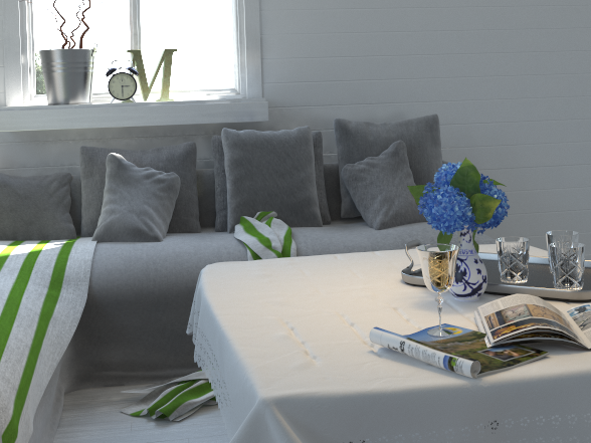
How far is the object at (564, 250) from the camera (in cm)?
256.9
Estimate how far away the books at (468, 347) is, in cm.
186.9
